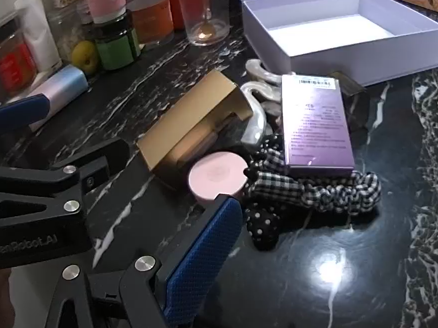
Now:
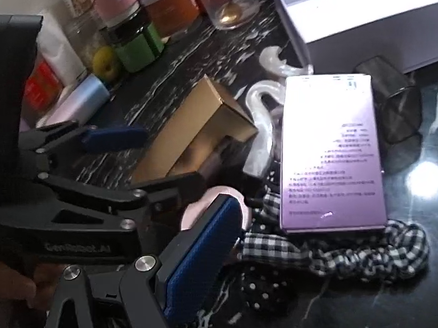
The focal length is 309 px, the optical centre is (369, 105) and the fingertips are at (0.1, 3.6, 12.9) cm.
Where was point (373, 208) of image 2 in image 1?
[345, 156]
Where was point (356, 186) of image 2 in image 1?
[333, 142]
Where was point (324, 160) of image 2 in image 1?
[312, 125]
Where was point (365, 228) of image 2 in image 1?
[340, 167]
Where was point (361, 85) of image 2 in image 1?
[333, 84]
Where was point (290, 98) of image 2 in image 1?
[286, 87]
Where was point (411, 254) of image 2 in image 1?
[370, 189]
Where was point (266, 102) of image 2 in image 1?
[256, 96]
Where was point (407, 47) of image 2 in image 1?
[354, 71]
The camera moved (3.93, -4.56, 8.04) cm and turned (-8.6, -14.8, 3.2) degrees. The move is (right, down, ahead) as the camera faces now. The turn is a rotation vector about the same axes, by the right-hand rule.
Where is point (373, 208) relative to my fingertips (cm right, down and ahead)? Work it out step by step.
In image 1: (345, 156)
Lens distortion: small
Corrected for the turn = (345, 156) rotated by (8.6, 14.8, -3.2) degrees = (427, 108)
Disparity in y = 108 - 208 = -100 px
Pixels from centre = 108 - 105 = 3 px
Depth = (focal length * move down - pixels from centre * move ahead) / disparity = (309 * (-4.56) - 3 * 8.04) / (-100) = (-1409.04 - 24.12) / (-100) = -1433.16 / (-100) = 14.3 cm
Right of the camera: about 0.2 cm
Down from the camera: about 5.0 cm
From the fingertips = (right, down, depth) - fingertips = (0.2, 5.0, 14.3) - (0.1, 3.6, 12.9) = (0.1, 1.4, 1.4) cm
If I closed now, would that point be between the fingertips? maybe
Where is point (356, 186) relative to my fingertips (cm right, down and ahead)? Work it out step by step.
In image 1: (333, 142)
Lens distortion: small
Corrected for the turn = (333, 142) rotated by (8.6, 14.8, -3.2) degrees = (414, 95)
Disparity in y = 95 - 186 = -91 px
Pixels from centre = 95 - 105 = -10 px
Depth = (focal length * move down - pixels from centre * move ahead) / disparity = (309 * (-4.56) - (-10) * 8.04) / (-91) = (-1409.04 - (-80.4)) / (-91) = -1328.64 / (-91) = 14.6 cm
Right of the camera = (x - centre x) * depth / focal length = (356 - 369) * 14.6 / 309 = -0.6 cm
Down from the camera = (y - centre y) * depth / focal length = (186 - 105) * 14.6 / 309 = 3.8 cm
From the fingertips = (right, down, depth) - fingertips = (-0.6, 3.8, 14.6) - (0.1, 3.6, 12.9) = (-0.7, 0.2, 1.7) cm
If I closed now, would that point be between the fingertips? no
